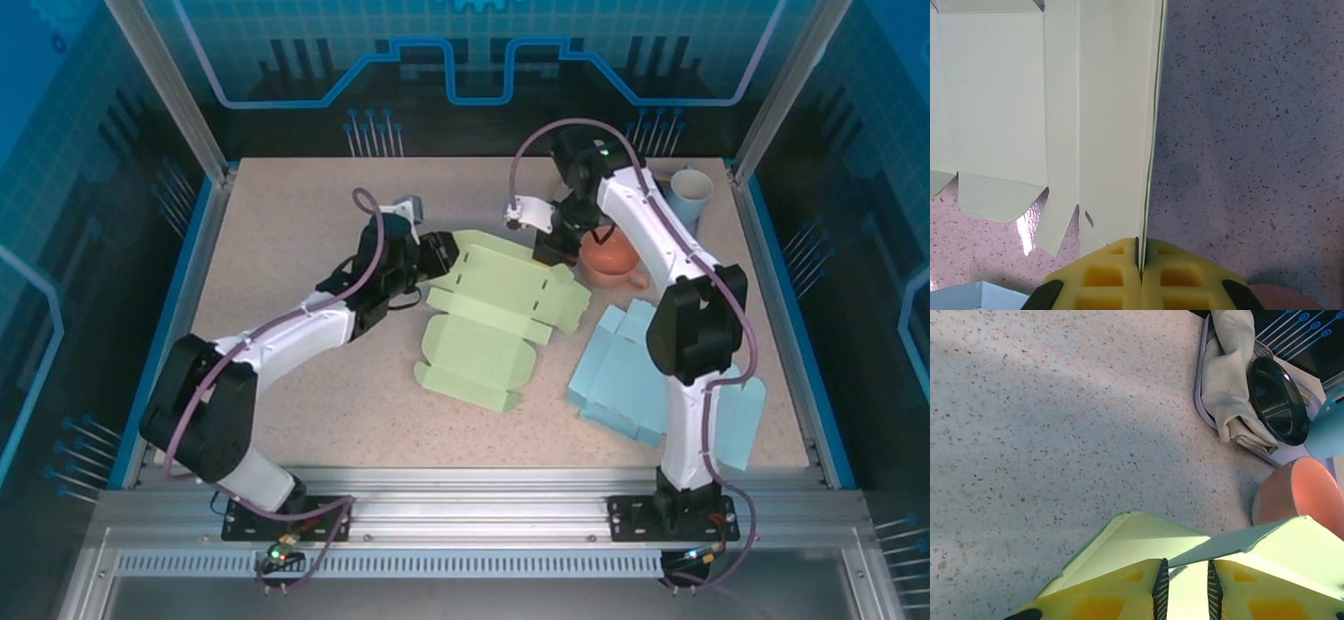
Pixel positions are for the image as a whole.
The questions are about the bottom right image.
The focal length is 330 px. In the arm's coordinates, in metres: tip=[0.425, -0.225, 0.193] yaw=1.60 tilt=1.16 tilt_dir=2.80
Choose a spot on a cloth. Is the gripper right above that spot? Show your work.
Cloth: pixel (1231, 361)
Going straight down, the gripper lands at: (1010, 617)
Error right in the picture ≈ 0.164 m
Error up in the picture ≈ 0.296 m
Picture right, in the arm's axes = (cos(yaw), sin(yaw)) = (cos(1.60), sin(1.60)) = (-0.029, 1.000)
Picture up, in the arm's axes = (-sin(yaw), cos(yaw)) = (-1.000, -0.029)
Move = error right * picture right + error up * picture up = 0.164 * (-0.029, 1.000) + 0.296 * (-1.000, -0.029) = (-0.301, 0.155) m
Target = tip + move = (0.425, -0.225) + (-0.301, 0.155) = (0.124, -0.070) m
Distance to move = sqrt((-0.301)^2 + 0.155^2) = 0.339 m
Lined up (within 0.02 m)? 0.339 >= 0.02, so no
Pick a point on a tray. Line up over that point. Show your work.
Tray: pixel (1199, 381)
Going straight down, the gripper lands at: (1010, 617)
Error right in the picture ≈ 0.144 m
Error up in the picture ≈ 0.278 m
Picture right, in the arm's axes = (cos(yaw), sin(yaw)) = (cos(1.60), sin(1.60)) = (-0.029, 1.000)
Picture up, in the arm's axes = (-sin(yaw), cos(yaw)) = (-1.000, -0.029)
Move = error right * picture right + error up * picture up = 0.144 * (-0.029, 1.000) + 0.278 * (-1.000, -0.029) = (-0.282, 0.136) m
Target = tip + move = (0.425, -0.225) + (-0.282, 0.136) = (0.143, -0.089) m
Distance to move = sqrt((-0.282)^2 + 0.136^2) = 0.313 m
Already lined up (within 0.02 m)? 0.313 >= 0.02, so no
